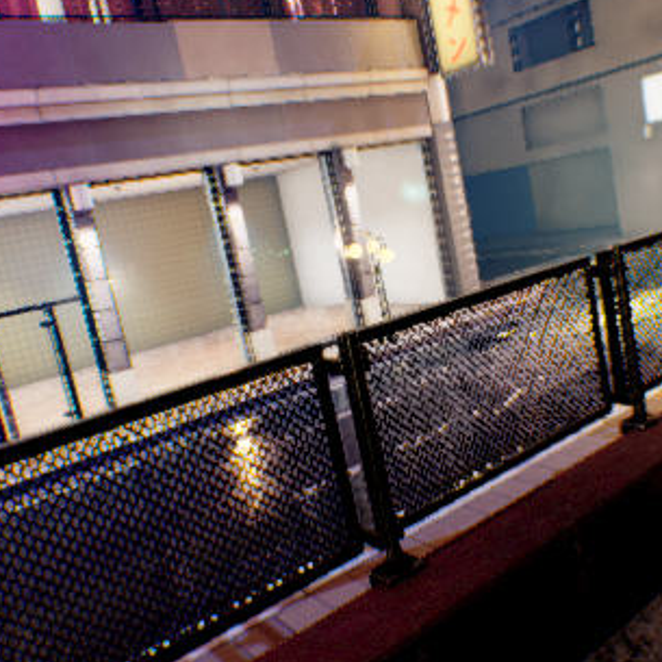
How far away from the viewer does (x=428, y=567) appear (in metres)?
3.64

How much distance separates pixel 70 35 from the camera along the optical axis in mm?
12099

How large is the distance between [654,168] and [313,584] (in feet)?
71.1

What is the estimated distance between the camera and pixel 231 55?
44.9 ft

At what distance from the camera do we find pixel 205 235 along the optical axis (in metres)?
21.7

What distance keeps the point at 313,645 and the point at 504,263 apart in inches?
932

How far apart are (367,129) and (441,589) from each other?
13673 mm

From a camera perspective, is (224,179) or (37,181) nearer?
(37,181)

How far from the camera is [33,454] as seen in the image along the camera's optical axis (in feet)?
9.43

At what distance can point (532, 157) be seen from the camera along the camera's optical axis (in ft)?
87.7

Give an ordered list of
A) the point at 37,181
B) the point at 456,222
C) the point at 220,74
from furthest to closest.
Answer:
1. the point at 456,222
2. the point at 220,74
3. the point at 37,181

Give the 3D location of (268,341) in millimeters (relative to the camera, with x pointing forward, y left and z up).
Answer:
(14531, 1240, -205)

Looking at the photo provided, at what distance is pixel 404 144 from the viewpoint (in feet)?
54.4

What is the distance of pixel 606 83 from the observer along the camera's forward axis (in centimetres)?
2330

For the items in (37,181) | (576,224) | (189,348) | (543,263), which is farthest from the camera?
(576,224)

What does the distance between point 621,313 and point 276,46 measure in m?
11.5

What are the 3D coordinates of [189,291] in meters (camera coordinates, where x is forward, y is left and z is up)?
(21.46, 4.18, 1.22)

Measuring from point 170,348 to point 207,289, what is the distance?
2.33m

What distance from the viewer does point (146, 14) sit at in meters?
14.3

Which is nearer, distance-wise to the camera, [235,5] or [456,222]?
[235,5]

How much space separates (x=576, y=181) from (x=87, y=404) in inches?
942

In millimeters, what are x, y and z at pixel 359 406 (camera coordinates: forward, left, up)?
(3500, -155, -377)

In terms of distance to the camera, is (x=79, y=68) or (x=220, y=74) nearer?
(x=79, y=68)
